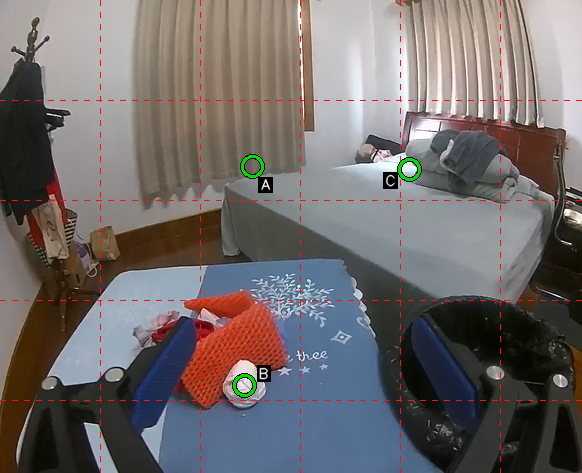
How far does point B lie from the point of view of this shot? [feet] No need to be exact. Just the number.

1

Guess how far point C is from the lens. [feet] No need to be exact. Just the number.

7

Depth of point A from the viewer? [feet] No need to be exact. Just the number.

8

